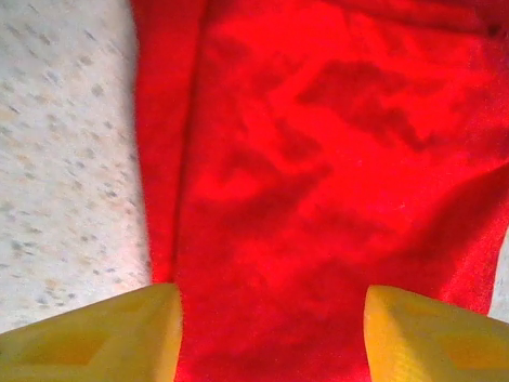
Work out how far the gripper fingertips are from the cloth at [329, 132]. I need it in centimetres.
11.1
